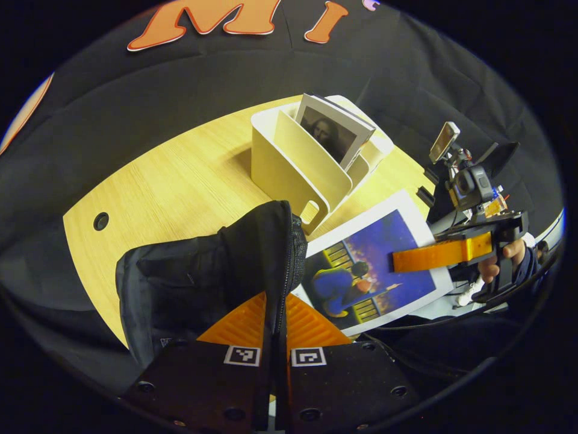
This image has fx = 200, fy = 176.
line length the spot at pixel (310,354) to the spot at pixel (296,88) (cm) = 87.2
depth of the schoolbag @ (201,277) (cm) = 28.2
range to the spot at pixel (299,140) (cm) = 37.3
point-to-point distance the schoolbag @ (201,277)–the spot at pixel (300,346) (cm) = 25.9
the spot at pixel (296,88) camera distance (cm) = 62.5
